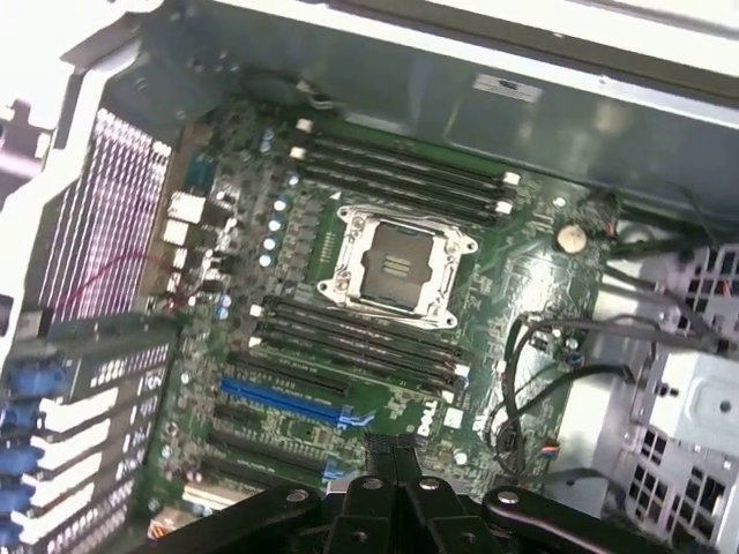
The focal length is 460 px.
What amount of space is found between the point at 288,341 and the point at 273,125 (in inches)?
6.25

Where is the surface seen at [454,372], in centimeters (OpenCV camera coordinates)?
(6.0, 6.3, 32.1)

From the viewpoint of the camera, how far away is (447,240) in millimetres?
322

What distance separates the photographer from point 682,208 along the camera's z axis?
0.31m

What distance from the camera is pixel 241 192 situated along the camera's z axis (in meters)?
0.34

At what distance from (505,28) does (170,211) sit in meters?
0.23

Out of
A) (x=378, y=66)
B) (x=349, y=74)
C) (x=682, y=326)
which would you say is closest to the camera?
(x=378, y=66)

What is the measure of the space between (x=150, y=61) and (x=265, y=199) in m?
0.13

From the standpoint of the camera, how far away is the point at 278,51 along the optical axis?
0.771ft

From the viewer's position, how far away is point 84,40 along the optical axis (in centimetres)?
19.0

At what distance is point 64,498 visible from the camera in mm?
251

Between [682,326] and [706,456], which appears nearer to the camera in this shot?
[706,456]

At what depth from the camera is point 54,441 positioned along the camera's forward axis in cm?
23.1

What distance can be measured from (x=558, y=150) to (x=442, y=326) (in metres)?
0.14

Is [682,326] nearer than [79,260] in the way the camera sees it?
No

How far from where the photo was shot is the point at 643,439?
12.91 inches

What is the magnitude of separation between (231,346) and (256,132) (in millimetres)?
160

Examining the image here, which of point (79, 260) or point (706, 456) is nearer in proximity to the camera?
point (79, 260)

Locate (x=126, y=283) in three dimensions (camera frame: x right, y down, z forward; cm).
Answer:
(-15.5, 0.1, 28.9)

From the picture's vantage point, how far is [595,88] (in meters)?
0.18

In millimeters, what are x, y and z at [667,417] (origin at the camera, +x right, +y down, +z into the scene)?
(160, 72, 241)

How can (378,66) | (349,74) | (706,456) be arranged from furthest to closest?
(706,456), (349,74), (378,66)

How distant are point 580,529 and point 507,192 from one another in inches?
9.91
